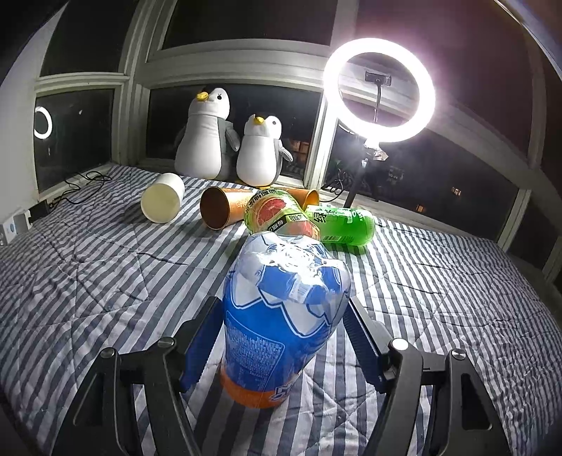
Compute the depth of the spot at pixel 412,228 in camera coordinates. That's 49.1 cm.
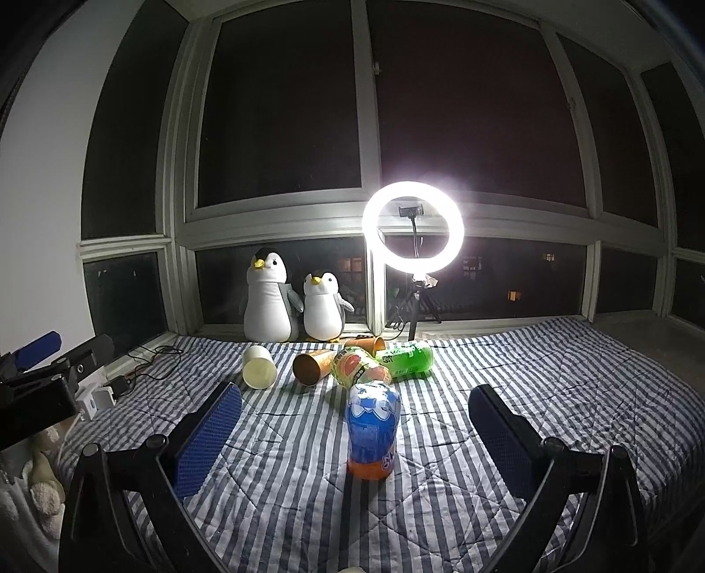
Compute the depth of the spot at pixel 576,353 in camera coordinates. That's 52.4 cm.
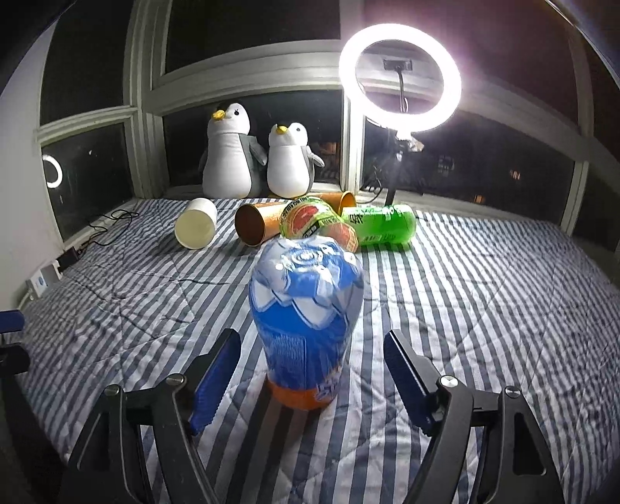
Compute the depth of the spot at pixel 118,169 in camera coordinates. That's 58.5 cm.
